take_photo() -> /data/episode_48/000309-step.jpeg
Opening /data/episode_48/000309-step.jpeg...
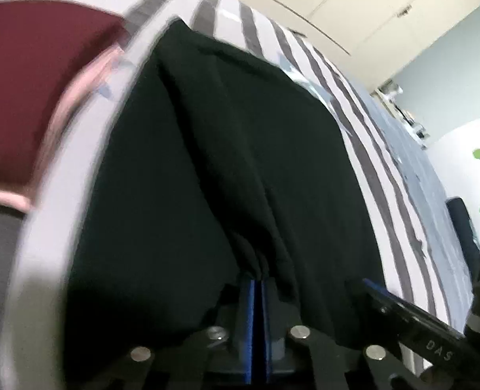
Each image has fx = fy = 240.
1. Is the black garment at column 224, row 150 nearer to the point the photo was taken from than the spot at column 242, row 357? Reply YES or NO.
NO
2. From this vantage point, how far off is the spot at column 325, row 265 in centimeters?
16.4 cm
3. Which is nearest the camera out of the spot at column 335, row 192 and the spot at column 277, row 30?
the spot at column 335, row 192
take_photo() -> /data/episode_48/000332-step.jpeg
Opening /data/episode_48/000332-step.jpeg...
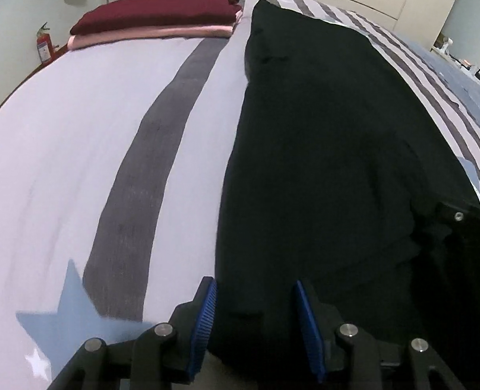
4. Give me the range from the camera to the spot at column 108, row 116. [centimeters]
20.8 cm
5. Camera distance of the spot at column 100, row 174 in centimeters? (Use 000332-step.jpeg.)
16.9 cm
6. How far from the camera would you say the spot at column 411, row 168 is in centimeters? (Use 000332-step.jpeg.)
18.8 cm
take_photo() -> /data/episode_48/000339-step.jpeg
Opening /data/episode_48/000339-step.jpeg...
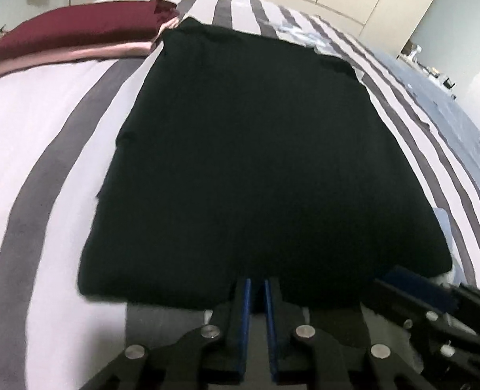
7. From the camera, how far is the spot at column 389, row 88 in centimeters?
49.4 cm
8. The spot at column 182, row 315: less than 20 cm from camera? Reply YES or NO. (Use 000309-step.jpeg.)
YES
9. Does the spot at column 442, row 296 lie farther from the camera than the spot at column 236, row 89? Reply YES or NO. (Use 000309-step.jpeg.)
YES
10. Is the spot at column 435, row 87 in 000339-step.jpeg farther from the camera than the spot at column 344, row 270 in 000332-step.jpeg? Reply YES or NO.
YES
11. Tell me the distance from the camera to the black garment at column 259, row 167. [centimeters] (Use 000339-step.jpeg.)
18.5 cm
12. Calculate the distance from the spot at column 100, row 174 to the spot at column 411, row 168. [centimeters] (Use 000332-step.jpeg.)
26.9 cm
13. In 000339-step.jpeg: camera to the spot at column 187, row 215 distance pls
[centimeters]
15.6 cm
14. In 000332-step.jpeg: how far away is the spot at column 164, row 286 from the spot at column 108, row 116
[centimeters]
17.6 cm
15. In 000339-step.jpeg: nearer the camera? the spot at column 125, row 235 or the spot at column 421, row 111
the spot at column 125, row 235
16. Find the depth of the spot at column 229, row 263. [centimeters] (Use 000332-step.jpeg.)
12.3 cm
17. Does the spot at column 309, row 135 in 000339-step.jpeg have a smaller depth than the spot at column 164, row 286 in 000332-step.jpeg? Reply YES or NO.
NO
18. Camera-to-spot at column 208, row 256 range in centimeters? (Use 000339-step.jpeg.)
14.5 cm
